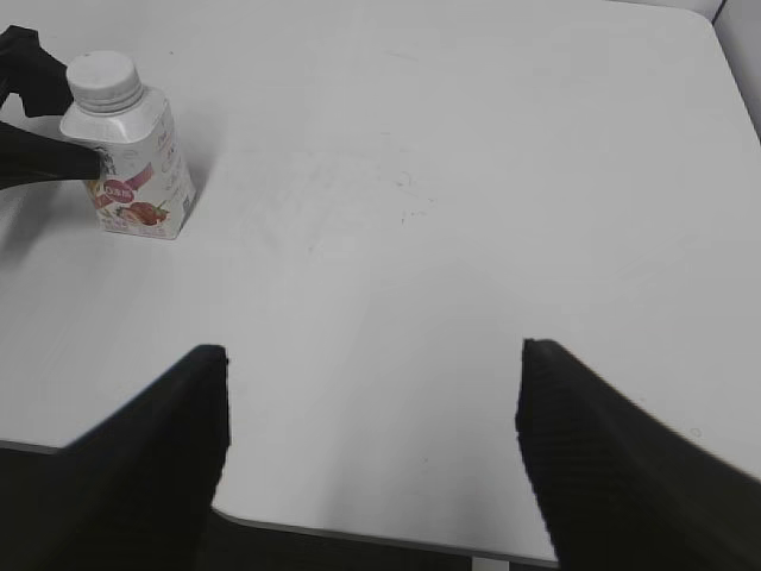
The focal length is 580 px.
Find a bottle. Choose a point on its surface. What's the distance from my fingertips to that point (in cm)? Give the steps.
Where the fingertips would meet: at (377, 386), depth ~ 12.1 cm
Bottle: at (140, 173), depth ~ 38.3 cm
Ahead = object depth - fingertip depth = 38.3 - 12.1 = 26.2 cm
Right of the fingertips ~ -15.7 cm
Down from the fingertips ~ -8.5 cm
Total distance = sqrt(ahead**2 + right**2 + down**2) = sqrt(26.2**2 + (-15.7)**2 + (-8.5)**2) = 31.7 cm
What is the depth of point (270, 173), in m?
0.480
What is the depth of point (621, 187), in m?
0.490
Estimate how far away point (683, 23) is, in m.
0.644
